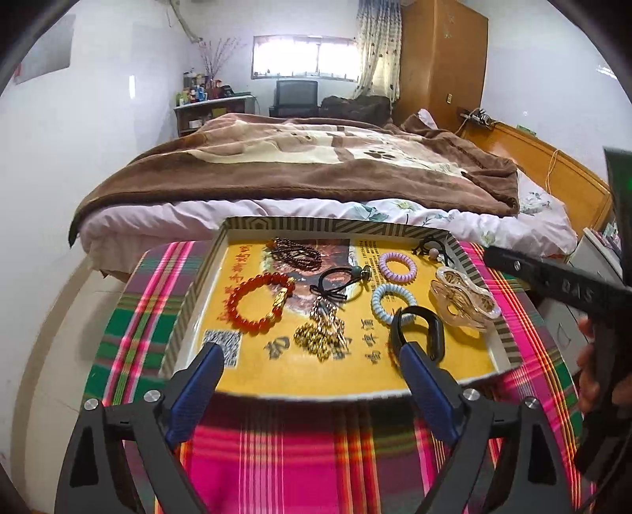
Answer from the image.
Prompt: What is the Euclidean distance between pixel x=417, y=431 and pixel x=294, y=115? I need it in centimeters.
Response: Estimated: 255.3cm.

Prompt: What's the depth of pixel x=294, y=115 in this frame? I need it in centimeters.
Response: Roughly 201.8cm from the viewpoint.

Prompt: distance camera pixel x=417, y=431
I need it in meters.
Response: It's about 0.156m away.

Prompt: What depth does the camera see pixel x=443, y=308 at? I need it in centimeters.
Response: The depth is 23.8cm.

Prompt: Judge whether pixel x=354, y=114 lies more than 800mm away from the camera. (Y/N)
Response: Y.

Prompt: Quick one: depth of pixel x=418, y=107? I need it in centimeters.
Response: Its depth is about 158.7cm.

